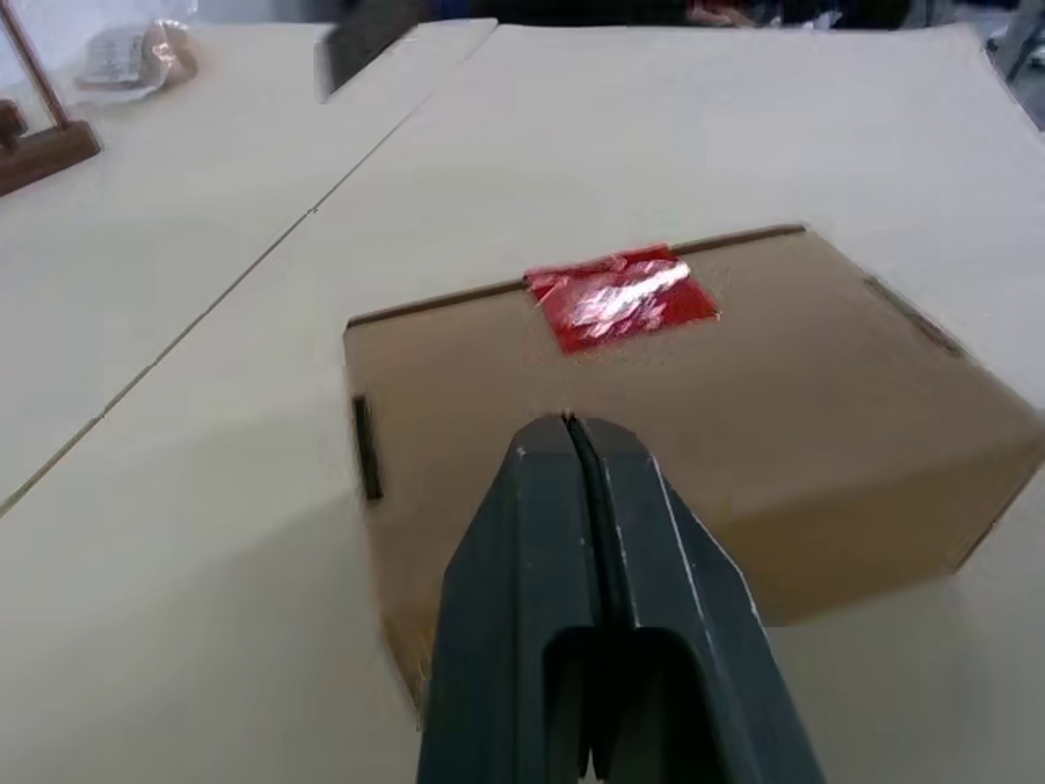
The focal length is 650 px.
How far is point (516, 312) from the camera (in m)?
0.17
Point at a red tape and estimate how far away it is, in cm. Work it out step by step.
Location: (621, 301)
Endpoints: (546, 313), (690, 277)
Apparent size = sqrt((690 - 546)**2 + (313 - 277)**2) = 148 px
True size ~ 4.1 cm
Depth = focal length * true size / apparent size = 650 * 4.1 / 148 = 18.0 cm
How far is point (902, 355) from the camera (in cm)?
14.5
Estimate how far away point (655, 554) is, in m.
0.06
